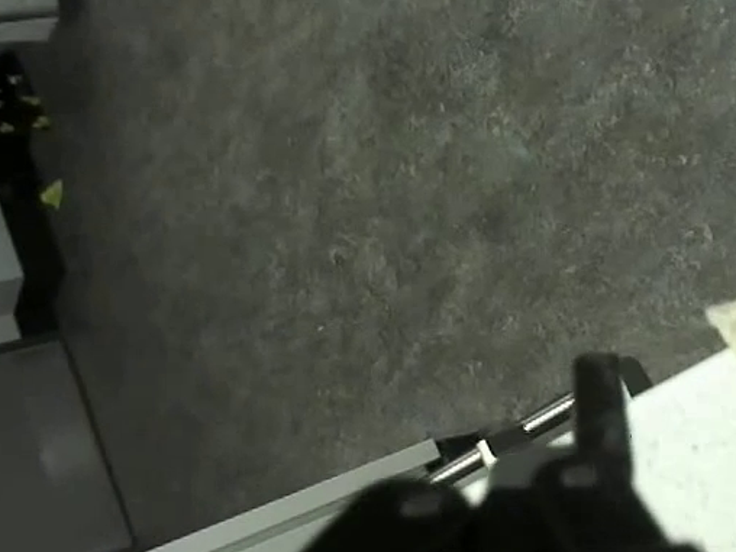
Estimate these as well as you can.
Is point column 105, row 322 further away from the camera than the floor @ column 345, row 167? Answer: yep
